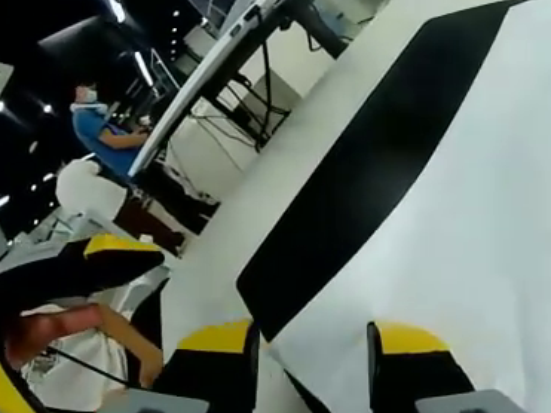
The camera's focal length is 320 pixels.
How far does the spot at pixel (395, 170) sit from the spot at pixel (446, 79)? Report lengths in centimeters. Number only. 8.1
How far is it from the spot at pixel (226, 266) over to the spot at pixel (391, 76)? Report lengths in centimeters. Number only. 22.5
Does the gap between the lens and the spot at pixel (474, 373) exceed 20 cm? no
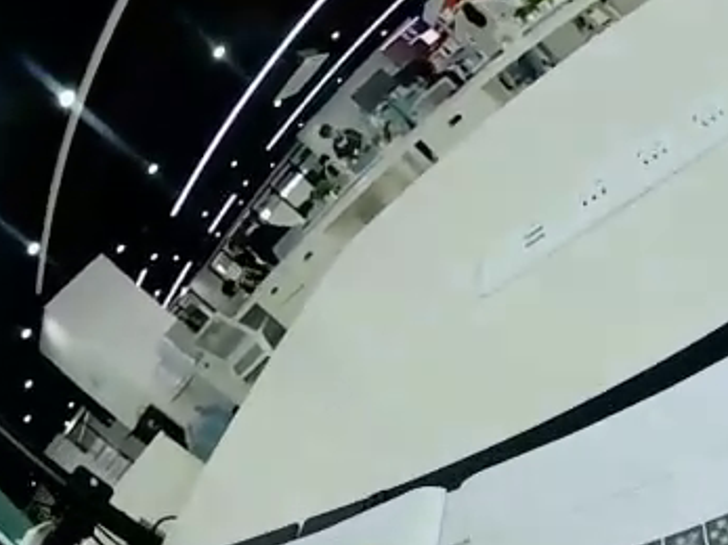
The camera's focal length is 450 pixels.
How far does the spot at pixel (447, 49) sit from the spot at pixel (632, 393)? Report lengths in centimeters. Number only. 503.8
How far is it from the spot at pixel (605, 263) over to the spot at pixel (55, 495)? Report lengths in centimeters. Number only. 59.4
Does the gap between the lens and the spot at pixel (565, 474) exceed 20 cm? no
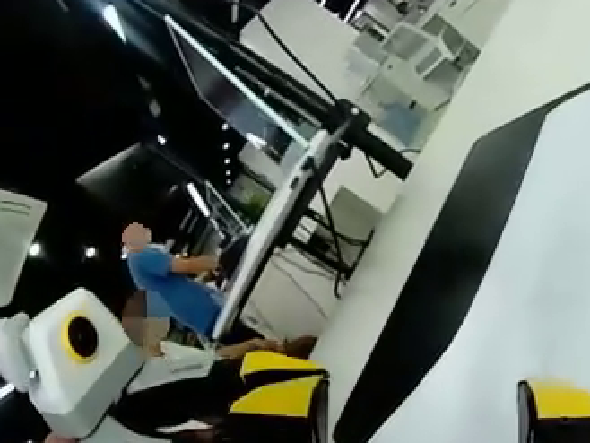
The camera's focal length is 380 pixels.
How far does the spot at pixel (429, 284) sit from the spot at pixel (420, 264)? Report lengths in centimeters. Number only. 3.9
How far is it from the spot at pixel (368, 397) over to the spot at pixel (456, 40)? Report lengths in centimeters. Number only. 310.9
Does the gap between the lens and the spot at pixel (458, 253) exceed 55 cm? no
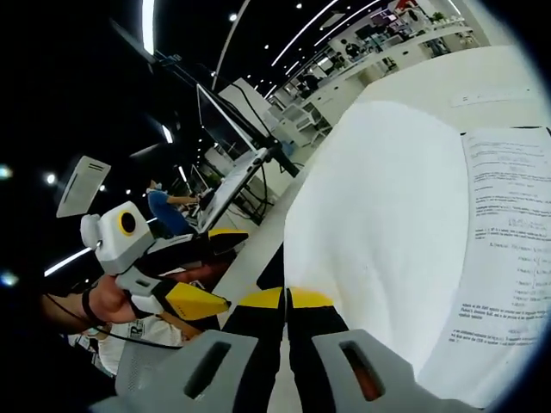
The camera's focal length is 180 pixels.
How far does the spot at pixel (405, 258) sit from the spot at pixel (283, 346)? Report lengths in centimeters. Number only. 16.7
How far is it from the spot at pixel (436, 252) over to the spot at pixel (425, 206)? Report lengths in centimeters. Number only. 6.0
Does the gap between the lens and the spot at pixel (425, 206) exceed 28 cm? no
